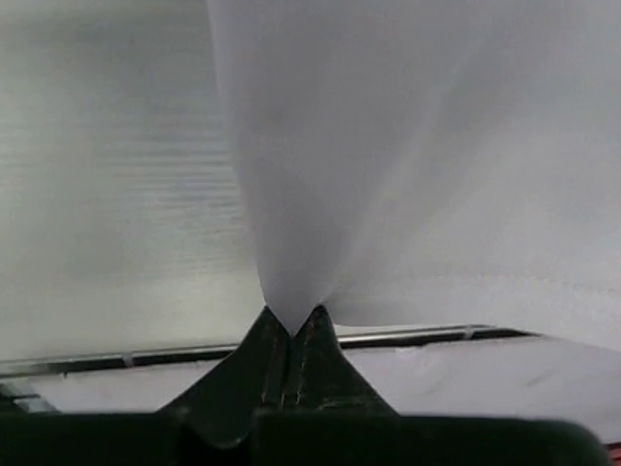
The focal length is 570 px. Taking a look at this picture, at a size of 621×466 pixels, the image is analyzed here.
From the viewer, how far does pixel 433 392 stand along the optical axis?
0.33 m

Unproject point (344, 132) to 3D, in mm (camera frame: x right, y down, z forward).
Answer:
(7, -21, 121)

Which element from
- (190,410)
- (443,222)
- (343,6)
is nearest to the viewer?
(190,410)

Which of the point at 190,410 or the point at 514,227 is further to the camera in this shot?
the point at 514,227

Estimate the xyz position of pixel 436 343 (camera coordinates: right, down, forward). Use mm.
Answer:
(57, 50, 258)

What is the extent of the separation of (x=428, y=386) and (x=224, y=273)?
0.18 meters

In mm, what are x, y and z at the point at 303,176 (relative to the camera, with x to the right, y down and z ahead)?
(-1, -13, 128)

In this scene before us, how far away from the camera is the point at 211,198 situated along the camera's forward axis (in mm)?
150

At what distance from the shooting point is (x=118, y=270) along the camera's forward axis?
6.92 inches

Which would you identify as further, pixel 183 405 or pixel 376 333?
pixel 376 333

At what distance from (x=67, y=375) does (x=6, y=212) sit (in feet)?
0.38

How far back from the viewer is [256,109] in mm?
116

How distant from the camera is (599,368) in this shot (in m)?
0.33

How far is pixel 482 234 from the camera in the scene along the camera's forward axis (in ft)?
0.53

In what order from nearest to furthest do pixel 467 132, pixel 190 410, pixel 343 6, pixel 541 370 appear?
pixel 190 410 < pixel 343 6 < pixel 467 132 < pixel 541 370

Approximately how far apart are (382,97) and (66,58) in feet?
0.20

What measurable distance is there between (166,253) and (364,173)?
0.07 m

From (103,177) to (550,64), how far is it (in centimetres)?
10.3

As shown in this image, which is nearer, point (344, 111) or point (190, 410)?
point (190, 410)

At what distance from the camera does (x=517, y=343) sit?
270 millimetres

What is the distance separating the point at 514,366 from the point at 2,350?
0.24 meters

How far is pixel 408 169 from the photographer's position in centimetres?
13.3

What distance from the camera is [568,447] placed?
3.3 centimetres
